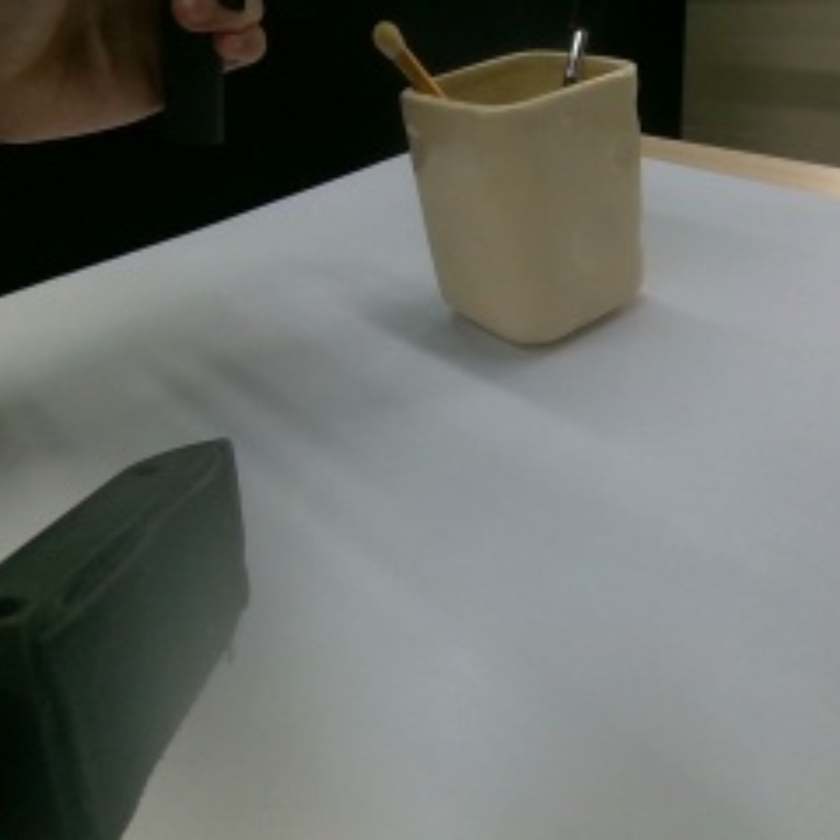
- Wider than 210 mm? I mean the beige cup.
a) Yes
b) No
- b
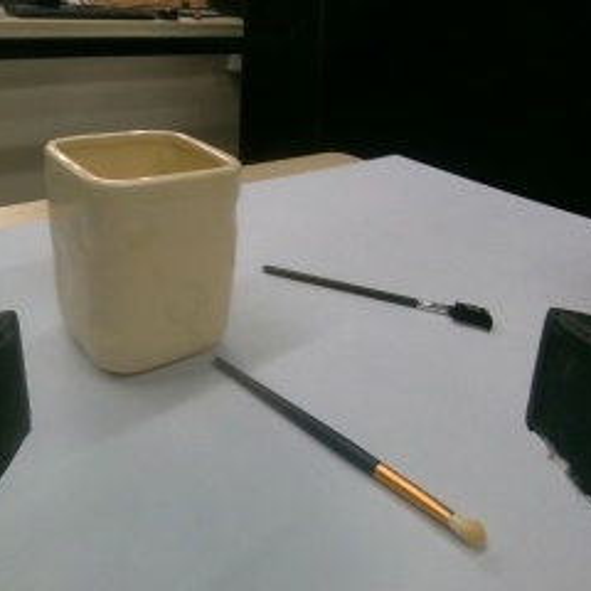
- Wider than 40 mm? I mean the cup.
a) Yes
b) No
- a
